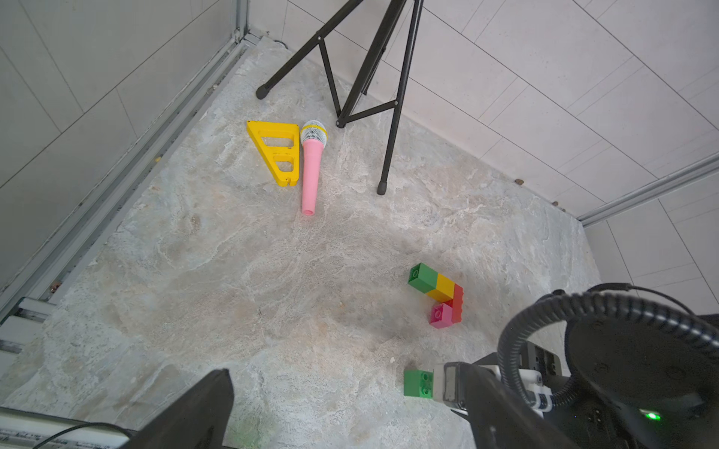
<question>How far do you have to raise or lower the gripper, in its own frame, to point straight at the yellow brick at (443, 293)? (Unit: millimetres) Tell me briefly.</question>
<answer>The gripper should go 191 millimetres down.</answer>
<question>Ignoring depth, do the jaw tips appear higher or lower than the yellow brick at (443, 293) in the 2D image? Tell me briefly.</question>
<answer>The jaw tips are lower in the 2D image.</answer>
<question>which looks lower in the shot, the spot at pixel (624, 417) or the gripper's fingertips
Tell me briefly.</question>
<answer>In the shot, the spot at pixel (624, 417) appears lower than the gripper's fingertips.</answer>
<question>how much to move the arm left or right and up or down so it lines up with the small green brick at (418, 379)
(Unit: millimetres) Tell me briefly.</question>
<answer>You'd go 95 millimetres right and 233 millimetres down.</answer>
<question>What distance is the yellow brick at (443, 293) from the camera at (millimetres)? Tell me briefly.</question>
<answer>Somewhere near 433 millimetres.</answer>
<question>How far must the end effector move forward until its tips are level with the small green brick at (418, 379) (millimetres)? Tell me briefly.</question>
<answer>I'd say 163 millimetres.</answer>
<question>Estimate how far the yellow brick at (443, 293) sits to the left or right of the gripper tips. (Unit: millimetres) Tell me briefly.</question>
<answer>About 162 millimetres right.</answer>
